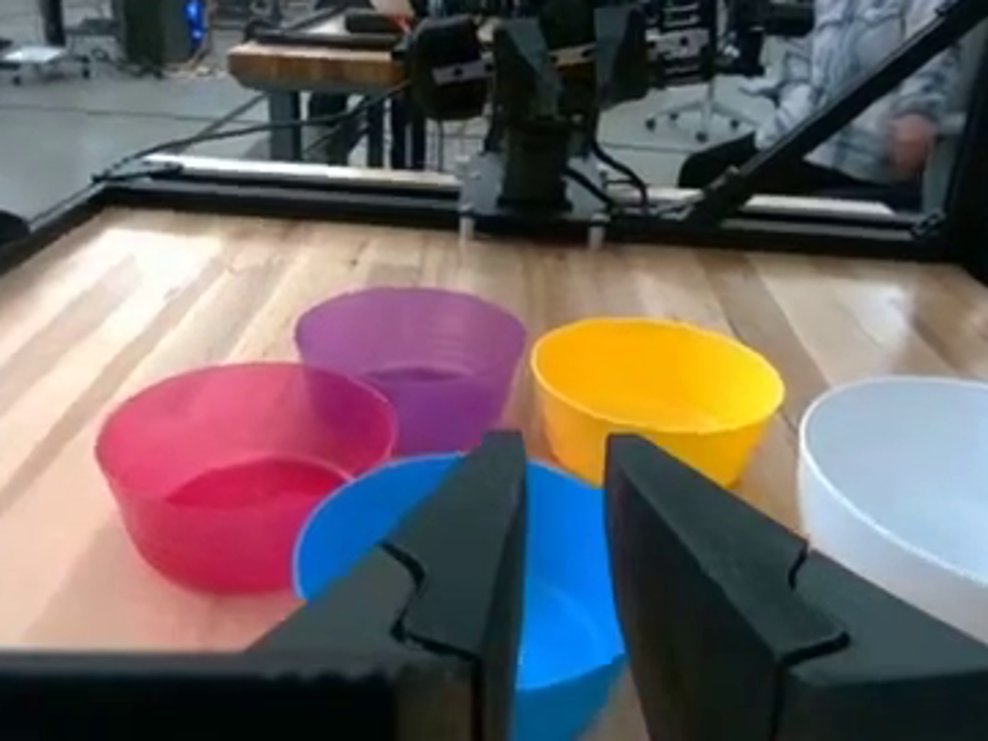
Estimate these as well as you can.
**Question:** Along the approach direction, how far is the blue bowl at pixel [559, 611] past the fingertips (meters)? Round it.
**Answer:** about 0.19 meters

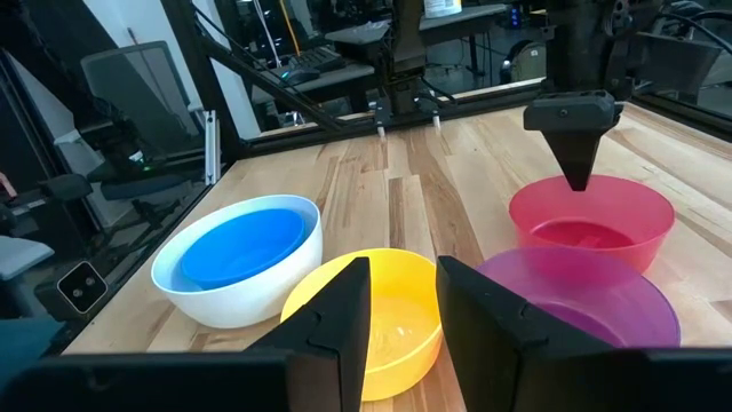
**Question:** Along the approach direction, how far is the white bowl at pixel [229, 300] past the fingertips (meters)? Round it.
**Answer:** about 0.15 meters

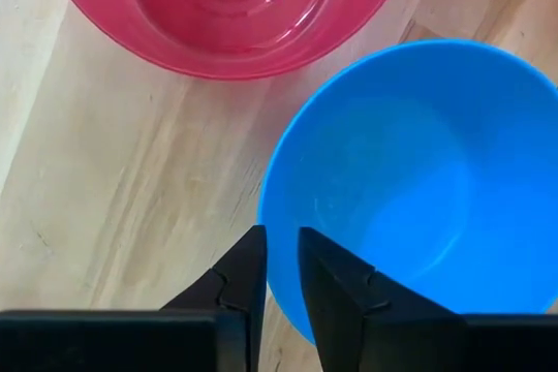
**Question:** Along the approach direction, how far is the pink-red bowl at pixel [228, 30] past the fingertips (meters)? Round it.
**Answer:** about 0.07 meters

